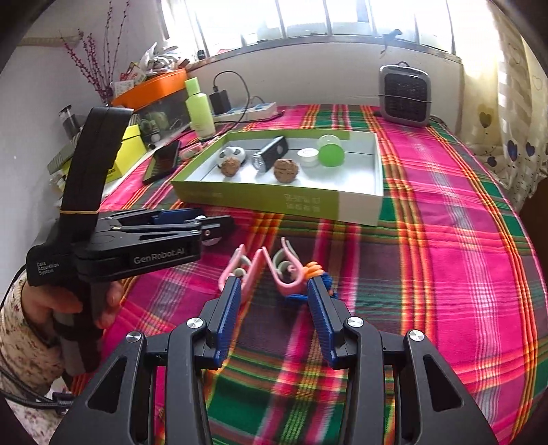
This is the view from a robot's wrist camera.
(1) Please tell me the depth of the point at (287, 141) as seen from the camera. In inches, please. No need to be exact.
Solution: 12 in.
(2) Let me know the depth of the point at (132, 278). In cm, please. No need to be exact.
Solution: 19 cm.
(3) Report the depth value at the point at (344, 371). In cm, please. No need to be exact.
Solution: 10 cm.
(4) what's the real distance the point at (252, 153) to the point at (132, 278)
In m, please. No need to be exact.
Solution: 0.25 m.
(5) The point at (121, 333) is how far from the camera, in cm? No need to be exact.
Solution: 14 cm.
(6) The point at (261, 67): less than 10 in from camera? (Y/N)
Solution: N.
